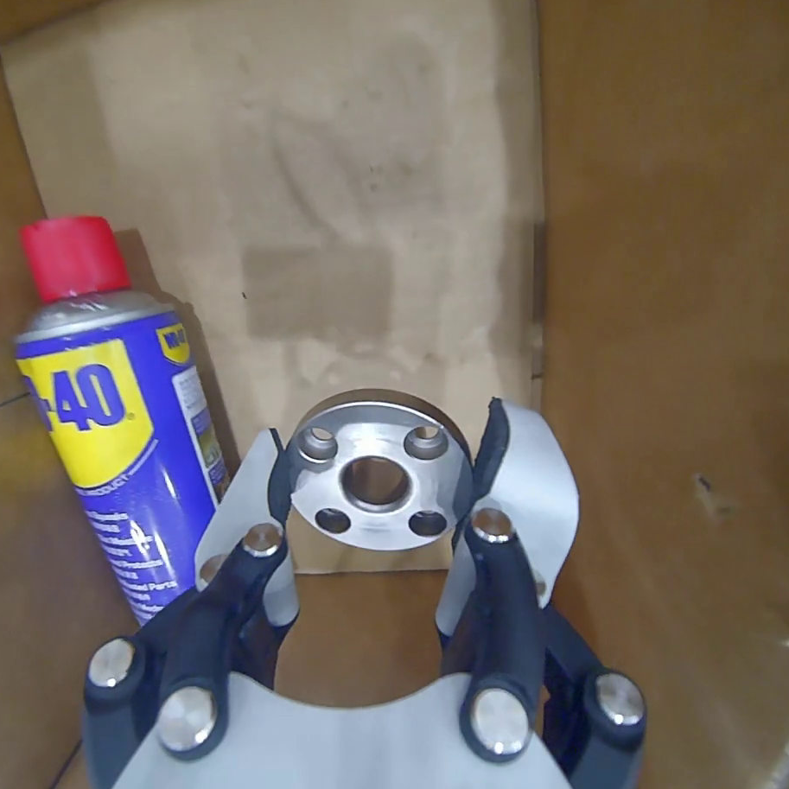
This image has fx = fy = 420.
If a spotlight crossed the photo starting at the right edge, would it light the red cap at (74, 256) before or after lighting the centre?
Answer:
After
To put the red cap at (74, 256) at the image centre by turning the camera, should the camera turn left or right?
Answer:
Left
